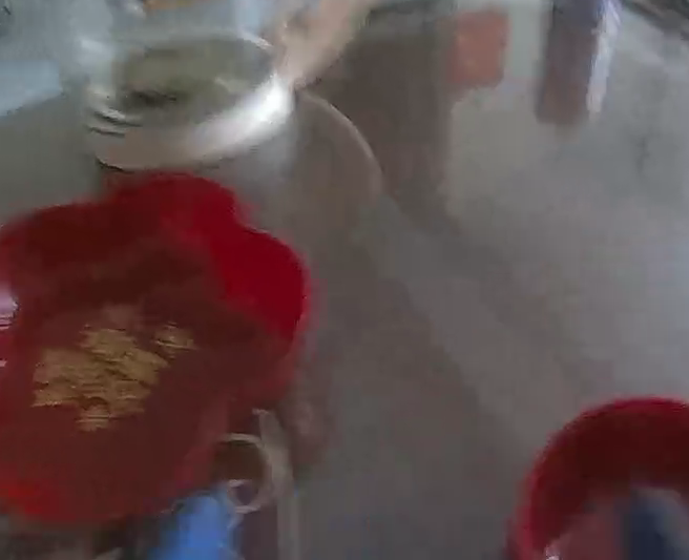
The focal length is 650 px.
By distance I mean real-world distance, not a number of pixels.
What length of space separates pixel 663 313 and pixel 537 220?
0.087 metres

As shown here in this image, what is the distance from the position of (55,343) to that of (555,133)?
32.2 cm

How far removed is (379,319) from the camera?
29.4cm

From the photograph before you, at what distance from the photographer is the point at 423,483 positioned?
23.5 centimetres

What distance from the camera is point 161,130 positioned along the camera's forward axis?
0.373 metres

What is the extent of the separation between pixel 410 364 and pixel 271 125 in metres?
0.205

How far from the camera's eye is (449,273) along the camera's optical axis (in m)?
0.313

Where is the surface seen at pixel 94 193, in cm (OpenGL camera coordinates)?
(-15.7, 5.5, -38.1)

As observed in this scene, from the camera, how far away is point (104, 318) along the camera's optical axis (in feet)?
0.974

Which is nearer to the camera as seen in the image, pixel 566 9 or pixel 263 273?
pixel 263 273

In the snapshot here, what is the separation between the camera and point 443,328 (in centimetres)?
28.9

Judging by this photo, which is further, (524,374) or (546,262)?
(546,262)

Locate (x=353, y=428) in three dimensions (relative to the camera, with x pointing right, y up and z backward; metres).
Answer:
(0.003, -0.059, -0.255)

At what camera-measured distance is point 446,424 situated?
0.830 ft

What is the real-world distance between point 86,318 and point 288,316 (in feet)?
0.343

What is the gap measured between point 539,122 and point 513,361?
207 mm

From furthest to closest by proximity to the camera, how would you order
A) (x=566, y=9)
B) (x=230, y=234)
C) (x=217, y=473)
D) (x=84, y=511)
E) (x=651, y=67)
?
(x=566, y=9), (x=651, y=67), (x=230, y=234), (x=217, y=473), (x=84, y=511)

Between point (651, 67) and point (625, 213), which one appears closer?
point (625, 213)

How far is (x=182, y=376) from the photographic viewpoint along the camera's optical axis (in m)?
0.271

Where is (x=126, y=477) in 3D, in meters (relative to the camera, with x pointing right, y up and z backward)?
(-0.087, -0.076, -0.237)

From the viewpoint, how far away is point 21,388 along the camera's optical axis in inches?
10.55

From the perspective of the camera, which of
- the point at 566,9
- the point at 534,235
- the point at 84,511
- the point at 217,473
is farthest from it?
the point at 566,9

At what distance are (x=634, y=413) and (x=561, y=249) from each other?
0.144 metres
